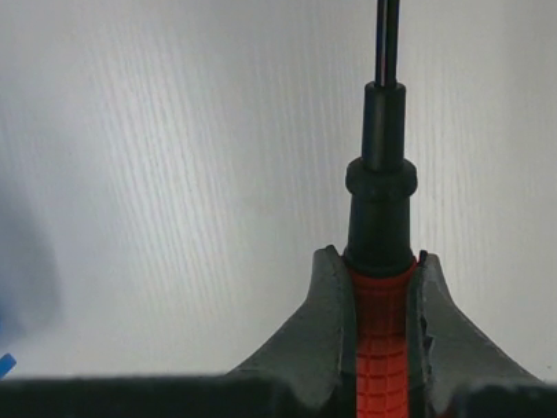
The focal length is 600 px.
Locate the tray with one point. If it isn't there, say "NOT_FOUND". NOT_FOUND
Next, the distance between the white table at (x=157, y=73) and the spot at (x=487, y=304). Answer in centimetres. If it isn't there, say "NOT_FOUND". Approx. 23.3 centimetres.
